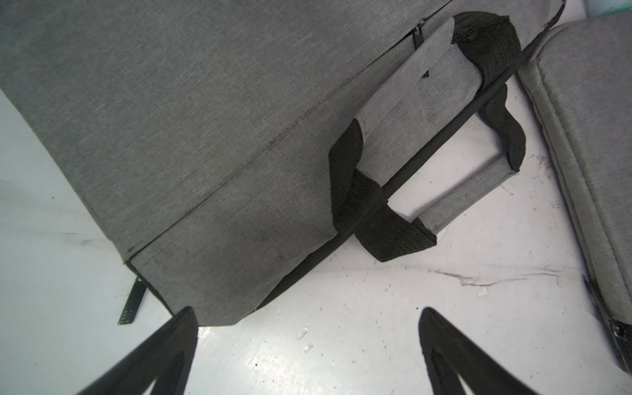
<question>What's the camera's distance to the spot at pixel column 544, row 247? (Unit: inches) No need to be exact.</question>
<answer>8</answer>
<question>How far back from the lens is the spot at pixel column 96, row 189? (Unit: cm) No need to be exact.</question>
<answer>12</answer>
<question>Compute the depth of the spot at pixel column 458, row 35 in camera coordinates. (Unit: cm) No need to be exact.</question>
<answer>16</answer>
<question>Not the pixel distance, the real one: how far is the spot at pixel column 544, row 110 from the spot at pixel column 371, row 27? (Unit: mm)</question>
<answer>172</answer>
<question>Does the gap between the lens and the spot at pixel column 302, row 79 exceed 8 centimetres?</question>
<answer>yes</answer>
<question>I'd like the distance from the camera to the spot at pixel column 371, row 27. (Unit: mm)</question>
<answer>149</answer>
